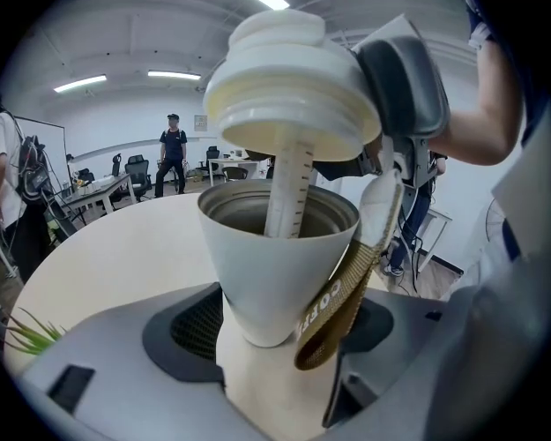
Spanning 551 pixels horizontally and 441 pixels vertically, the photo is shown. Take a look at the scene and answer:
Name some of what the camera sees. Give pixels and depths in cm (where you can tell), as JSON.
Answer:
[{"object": "graduated white tube", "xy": [287, 191]}, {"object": "white bottle", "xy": [271, 261], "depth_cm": 5.6}, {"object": "woven tan strap", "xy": [338, 295]}]

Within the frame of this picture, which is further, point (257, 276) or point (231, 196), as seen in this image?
point (231, 196)

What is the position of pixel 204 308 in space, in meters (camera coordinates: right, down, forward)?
(-0.047, 0.060, 0.074)

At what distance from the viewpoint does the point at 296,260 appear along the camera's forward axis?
57mm

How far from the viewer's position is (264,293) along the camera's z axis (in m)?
0.070

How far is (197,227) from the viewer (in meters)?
0.347

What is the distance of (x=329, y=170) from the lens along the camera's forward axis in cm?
13.9

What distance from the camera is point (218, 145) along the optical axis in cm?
404.4

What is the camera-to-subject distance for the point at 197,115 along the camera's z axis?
3.209m

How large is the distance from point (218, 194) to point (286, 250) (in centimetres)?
7.8

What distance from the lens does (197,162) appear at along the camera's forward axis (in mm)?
3864

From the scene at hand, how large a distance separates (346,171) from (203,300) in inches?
7.11

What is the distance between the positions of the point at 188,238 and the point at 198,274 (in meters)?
0.132

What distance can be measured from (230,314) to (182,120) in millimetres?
5077

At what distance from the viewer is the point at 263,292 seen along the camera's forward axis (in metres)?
0.069

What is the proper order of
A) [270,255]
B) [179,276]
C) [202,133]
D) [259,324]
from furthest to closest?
[202,133]
[179,276]
[259,324]
[270,255]

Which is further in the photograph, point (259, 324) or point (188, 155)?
point (188, 155)

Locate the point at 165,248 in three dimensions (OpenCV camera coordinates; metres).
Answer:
(-0.258, 0.067, 0.255)
